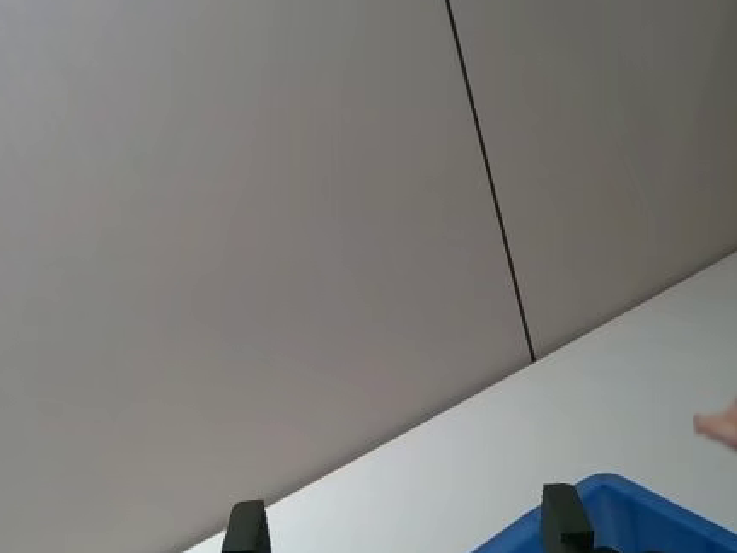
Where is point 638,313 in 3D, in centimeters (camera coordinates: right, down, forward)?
(27.8, 3.8, 69.0)

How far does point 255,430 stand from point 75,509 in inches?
5.65

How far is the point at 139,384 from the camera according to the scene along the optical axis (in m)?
0.500

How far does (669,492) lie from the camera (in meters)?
0.442

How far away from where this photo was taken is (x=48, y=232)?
45.8cm

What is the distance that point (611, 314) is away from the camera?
70.0 cm

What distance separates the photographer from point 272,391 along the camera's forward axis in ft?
1.797

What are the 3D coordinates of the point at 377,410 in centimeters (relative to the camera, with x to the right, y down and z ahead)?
(0.8, 11.9, 59.5)

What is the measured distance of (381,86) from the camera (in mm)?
551

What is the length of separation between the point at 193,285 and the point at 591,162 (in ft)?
1.301

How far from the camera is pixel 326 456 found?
57.9 centimetres

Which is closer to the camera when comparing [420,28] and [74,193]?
[74,193]

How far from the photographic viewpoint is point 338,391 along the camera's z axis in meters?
0.575

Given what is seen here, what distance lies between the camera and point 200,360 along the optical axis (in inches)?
20.39

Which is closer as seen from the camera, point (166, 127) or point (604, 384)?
point (166, 127)

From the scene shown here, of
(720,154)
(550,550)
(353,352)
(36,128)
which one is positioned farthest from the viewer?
(720,154)

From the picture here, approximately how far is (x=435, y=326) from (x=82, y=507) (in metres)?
0.322

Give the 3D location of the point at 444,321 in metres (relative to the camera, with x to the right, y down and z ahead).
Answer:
(0.069, 0.041, 0.610)

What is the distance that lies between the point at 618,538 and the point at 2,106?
17.97 inches

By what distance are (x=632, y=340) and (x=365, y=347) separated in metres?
0.262

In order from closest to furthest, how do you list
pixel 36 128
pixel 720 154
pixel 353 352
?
pixel 36 128
pixel 353 352
pixel 720 154

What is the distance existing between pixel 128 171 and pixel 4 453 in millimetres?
215

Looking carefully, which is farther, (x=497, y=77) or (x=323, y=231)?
(x=497, y=77)
